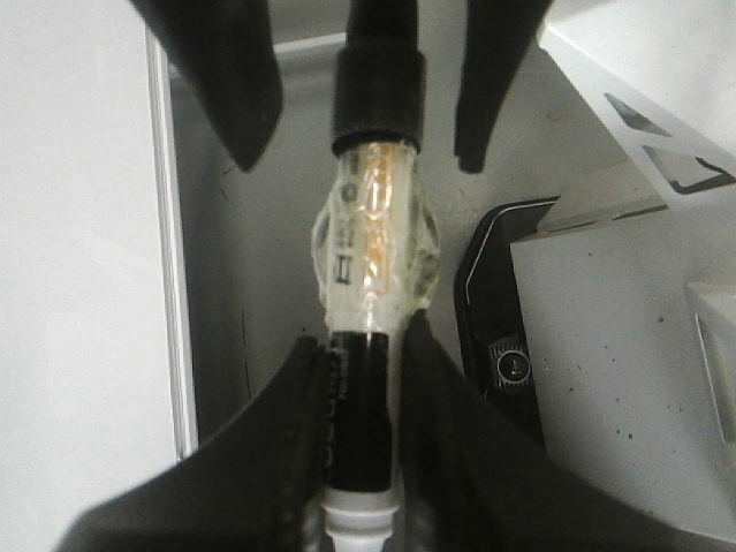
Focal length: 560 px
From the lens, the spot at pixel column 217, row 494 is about 6.3 cm away.
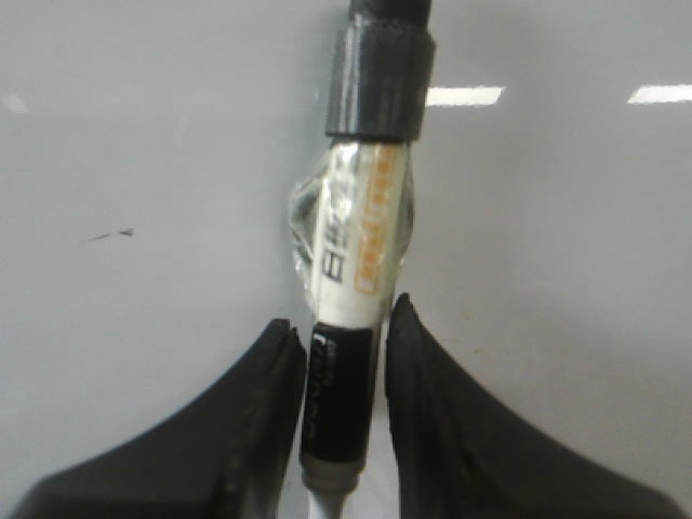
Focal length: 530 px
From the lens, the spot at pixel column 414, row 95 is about 10.6 cm away.
